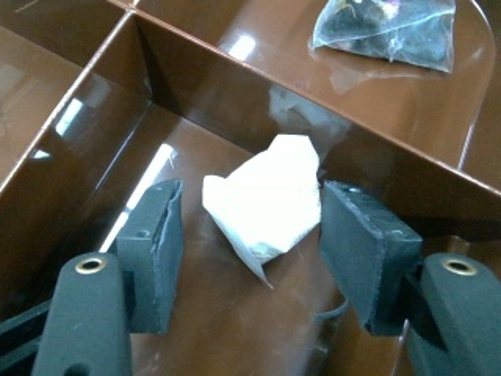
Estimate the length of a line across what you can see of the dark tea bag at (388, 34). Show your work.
Actual size ≈ 5.3 cm
Opposite edges: (314, 32), (453, 36)
Apparent size = √((453 - 314)² + (36 - 32)²) = 139 px
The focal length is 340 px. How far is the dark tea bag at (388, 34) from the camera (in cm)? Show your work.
Depth = focal length × actual size / apparent size = 340 × 5.3 / 139 = 13.0 cm
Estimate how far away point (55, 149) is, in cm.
8.7
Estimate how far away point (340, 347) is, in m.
0.117
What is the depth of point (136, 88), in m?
0.114
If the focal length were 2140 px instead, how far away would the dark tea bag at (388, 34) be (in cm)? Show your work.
Depth = focal length × actual size / apparent size = 2140 × 5.3 / 139 = 81.6 cm
